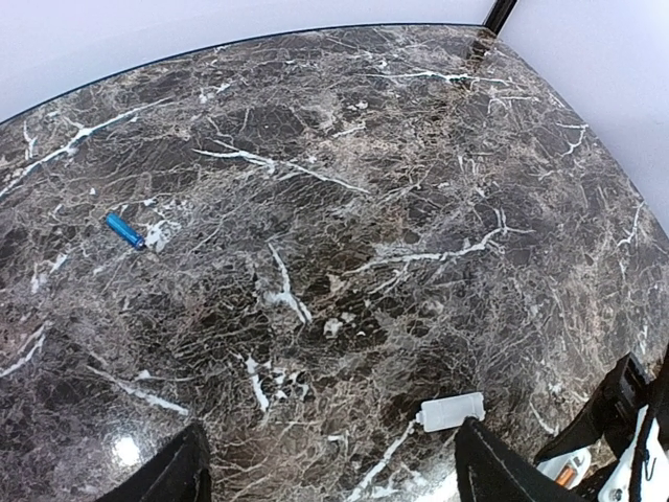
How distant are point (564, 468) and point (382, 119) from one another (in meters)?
0.396

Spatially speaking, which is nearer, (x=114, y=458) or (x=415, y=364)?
(x=114, y=458)

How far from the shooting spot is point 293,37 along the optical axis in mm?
431

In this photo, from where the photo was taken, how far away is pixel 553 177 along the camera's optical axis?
40.8 centimetres

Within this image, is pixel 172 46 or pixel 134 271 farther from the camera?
pixel 172 46

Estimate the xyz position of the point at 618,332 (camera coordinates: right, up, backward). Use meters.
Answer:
(0.345, -0.094, -0.317)

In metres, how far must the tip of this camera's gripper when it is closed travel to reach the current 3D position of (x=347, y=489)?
0.165

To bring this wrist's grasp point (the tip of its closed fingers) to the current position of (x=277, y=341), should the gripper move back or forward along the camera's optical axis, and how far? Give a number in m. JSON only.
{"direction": "forward", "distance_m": 0.161}

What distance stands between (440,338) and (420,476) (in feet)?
0.368

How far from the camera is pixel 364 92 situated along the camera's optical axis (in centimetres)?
39.8

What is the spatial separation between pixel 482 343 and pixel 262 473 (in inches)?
8.04

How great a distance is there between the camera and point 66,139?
0.296 m

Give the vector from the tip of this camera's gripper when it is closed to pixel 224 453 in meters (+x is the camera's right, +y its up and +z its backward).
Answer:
(-0.071, -0.082, -0.118)

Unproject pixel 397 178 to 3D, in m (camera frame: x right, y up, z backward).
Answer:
(0.071, 0.073, -0.344)

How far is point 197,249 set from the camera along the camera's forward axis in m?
0.274

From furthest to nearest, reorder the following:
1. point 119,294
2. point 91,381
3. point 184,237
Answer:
point 184,237 > point 119,294 > point 91,381

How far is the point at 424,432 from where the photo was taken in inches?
9.47

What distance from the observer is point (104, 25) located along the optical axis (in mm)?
307

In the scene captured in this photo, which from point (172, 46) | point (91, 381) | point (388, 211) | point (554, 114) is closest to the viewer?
point (91, 381)

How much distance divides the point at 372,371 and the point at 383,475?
0.260 feet

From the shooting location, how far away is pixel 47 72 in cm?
30.3

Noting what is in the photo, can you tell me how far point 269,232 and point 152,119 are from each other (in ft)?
0.601

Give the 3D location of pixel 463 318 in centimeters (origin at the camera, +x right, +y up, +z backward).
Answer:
(11.9, -5.7, -29.0)

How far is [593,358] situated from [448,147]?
0.285 m

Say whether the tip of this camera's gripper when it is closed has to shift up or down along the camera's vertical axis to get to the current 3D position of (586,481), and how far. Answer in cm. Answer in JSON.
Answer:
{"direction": "down", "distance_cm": 6.8}

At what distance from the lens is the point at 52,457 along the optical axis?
0.583ft

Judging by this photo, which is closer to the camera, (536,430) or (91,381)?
(91,381)
